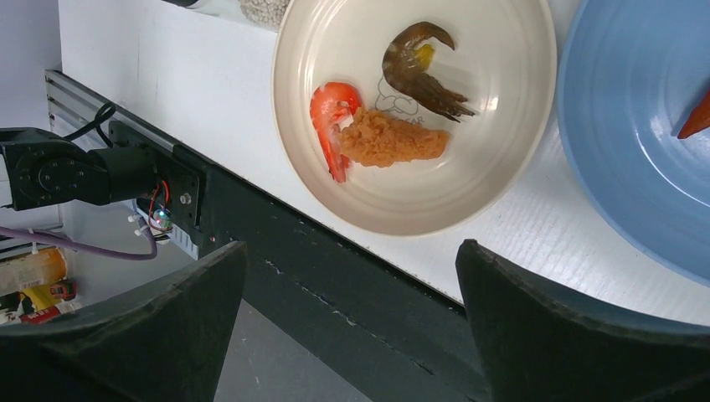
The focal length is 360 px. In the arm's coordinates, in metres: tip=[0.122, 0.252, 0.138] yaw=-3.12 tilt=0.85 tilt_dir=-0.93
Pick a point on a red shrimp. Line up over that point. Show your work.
Red shrimp: pixel (329, 117)
Going straight down, the gripper lands at: (448, 198)
Gap right in the image: about -0.095 m
Gap up in the image: about 0.054 m
Image right, in the arm's axes = (cos(yaw), sin(yaw)) = (cos(-3.12), sin(-3.12)) = (-1.000, -0.022)
Image up, in the arm's axes = (-sin(yaw), cos(yaw)) = (0.022, -1.000)
Move = gap right * image right + gap up * image up = -0.095 * (-1.000, -0.022) + 0.054 * (0.022, -1.000) = (0.096, -0.052) m
Target = tip + move = (0.122, 0.252) + (0.096, -0.052) = (0.218, 0.200) m
Length of the move = sqrt(0.096^2 + (-0.052)^2) = 0.109 m
Lined up before moving (within 0.02 m)? 0.109 >= 0.02, so no
